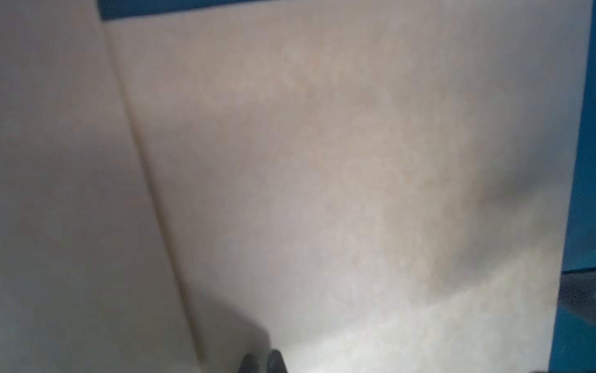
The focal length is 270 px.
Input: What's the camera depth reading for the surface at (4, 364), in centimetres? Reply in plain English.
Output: Roughly 5.9 cm from the viewpoint.
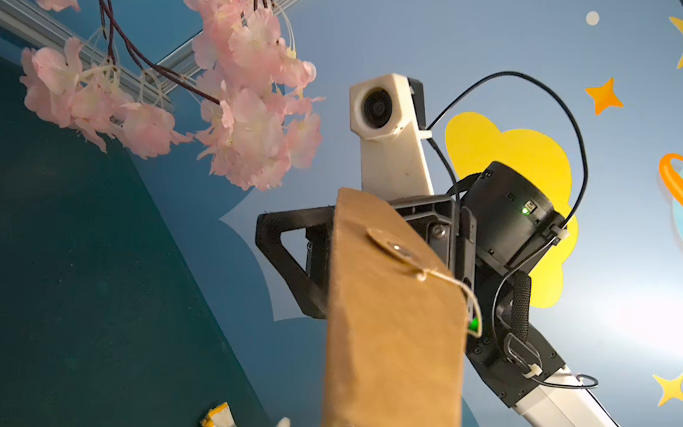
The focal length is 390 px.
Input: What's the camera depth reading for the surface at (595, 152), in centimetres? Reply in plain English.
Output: Roughly 69.6 cm from the viewpoint.
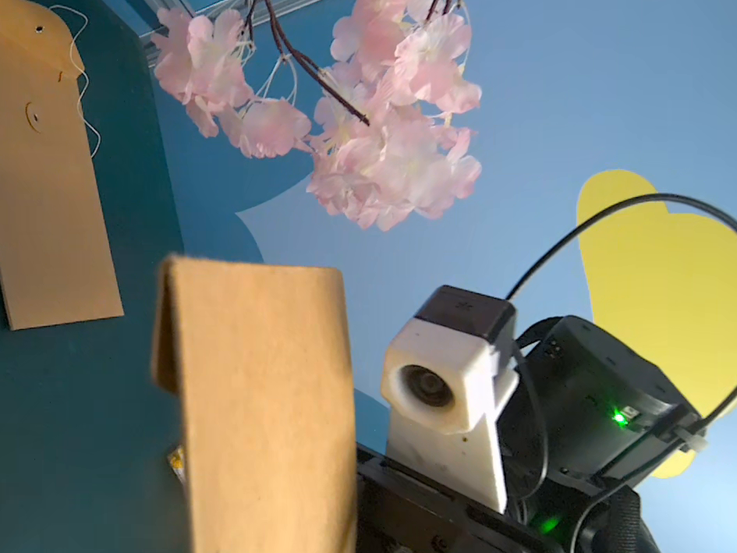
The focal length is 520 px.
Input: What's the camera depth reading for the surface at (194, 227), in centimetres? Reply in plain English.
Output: Roughly 73.9 cm from the viewpoint.
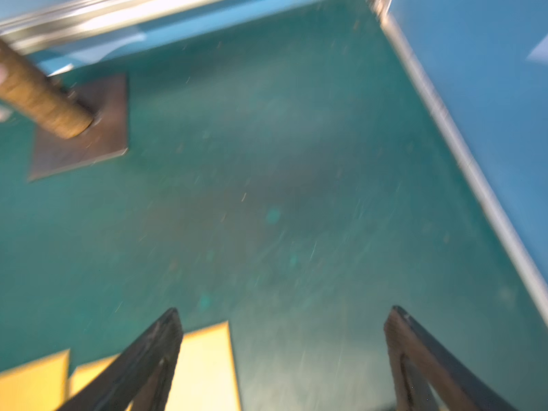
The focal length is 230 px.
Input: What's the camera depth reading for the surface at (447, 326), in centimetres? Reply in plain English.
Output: Roughly 23.6 cm from the viewpoint.
